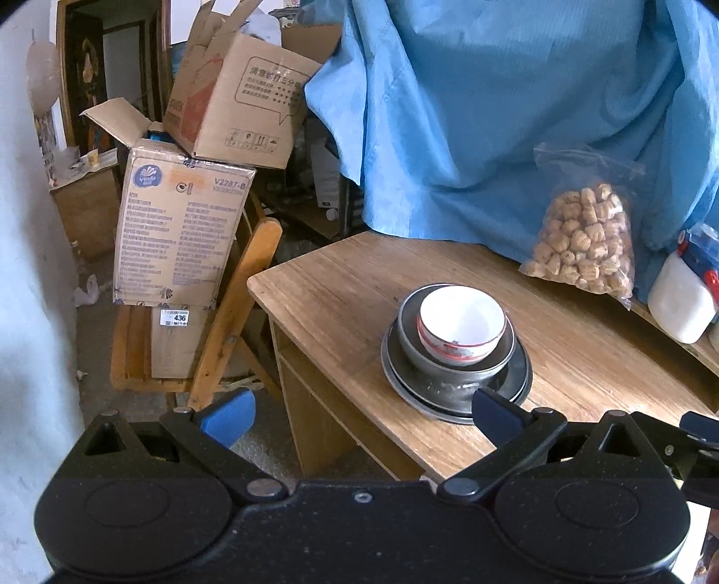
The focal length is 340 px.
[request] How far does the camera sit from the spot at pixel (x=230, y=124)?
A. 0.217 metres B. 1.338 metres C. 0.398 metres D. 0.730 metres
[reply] C
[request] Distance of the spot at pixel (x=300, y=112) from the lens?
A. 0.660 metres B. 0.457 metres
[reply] B
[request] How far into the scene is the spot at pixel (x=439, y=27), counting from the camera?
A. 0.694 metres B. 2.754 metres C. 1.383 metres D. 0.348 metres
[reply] D
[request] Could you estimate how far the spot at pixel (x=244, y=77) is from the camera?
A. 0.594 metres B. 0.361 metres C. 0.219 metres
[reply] B
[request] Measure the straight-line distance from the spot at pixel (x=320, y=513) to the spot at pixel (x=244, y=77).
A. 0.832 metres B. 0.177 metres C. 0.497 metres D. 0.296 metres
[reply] C
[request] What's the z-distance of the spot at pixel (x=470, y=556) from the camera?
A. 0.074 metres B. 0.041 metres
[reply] B
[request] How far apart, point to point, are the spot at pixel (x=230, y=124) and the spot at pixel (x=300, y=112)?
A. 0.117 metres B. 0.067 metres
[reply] A
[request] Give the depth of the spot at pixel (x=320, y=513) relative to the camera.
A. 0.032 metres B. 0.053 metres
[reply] B
